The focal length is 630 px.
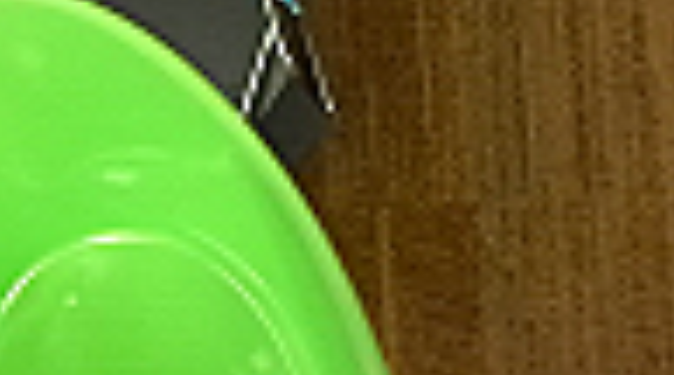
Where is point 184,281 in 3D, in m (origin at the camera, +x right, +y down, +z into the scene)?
(-0.044, 0.027, 0.178)

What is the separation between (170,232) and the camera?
0.178m

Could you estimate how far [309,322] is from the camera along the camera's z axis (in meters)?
0.154

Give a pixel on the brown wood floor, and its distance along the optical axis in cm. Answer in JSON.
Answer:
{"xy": [566, 225], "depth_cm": 78.0}

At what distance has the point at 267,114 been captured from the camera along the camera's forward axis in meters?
0.541

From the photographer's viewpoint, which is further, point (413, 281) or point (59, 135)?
point (413, 281)

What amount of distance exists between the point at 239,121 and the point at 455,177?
2.246 ft

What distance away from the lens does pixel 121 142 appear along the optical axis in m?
0.166

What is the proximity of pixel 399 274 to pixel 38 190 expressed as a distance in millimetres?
664

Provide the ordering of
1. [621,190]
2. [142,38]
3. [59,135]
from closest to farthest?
[142,38]
[59,135]
[621,190]

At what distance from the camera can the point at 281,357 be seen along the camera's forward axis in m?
0.170

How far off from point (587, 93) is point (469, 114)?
13.0 centimetres

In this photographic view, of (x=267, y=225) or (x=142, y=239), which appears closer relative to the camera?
(x=267, y=225)

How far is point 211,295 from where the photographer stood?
6.92 inches

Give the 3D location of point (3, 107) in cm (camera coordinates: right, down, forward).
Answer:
(-9.4, -2.3, 16.6)

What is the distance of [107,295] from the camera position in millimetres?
181

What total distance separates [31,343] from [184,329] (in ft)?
0.169

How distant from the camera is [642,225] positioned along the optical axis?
2.517 ft
